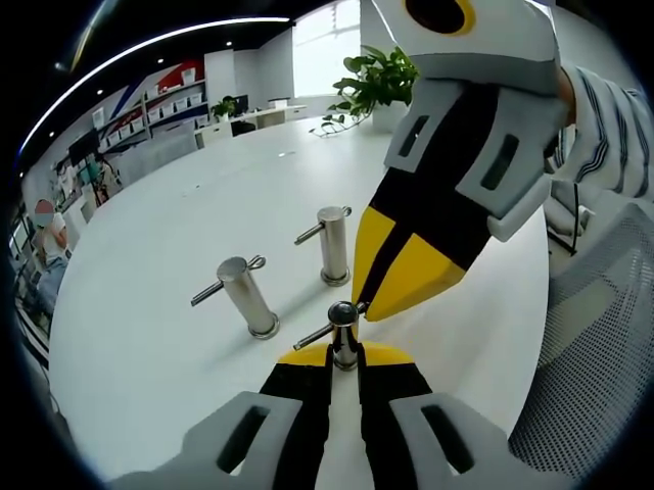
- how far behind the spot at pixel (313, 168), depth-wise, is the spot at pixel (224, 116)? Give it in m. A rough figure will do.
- Just about 2.0 meters.
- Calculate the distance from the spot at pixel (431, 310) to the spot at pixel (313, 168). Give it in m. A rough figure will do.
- Roughly 0.3 meters in a straight line.
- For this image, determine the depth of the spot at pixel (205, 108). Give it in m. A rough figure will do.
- 3.4 meters.
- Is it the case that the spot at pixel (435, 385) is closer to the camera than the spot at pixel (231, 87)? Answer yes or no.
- Yes.
